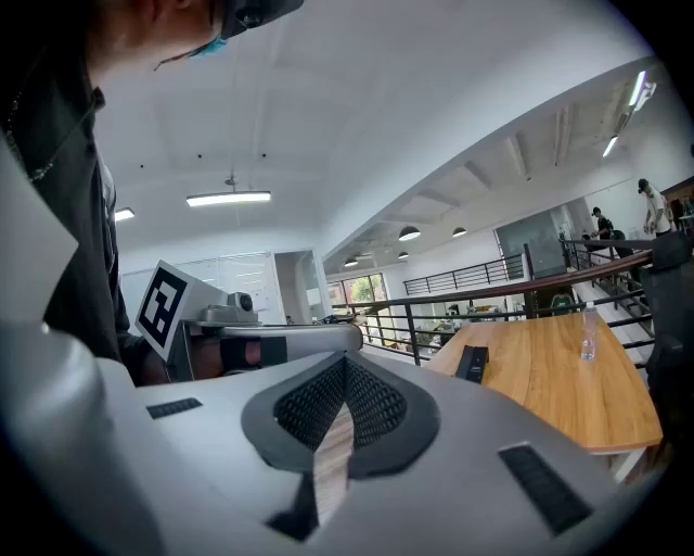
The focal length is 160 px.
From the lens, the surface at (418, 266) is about 8.3 m away.
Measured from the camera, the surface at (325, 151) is 2.6 m away.
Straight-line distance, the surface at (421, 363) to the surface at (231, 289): 3.4 m.
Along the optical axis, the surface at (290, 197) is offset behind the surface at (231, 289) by 0.7 m.
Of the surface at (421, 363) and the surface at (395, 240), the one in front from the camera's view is the surface at (421, 363).
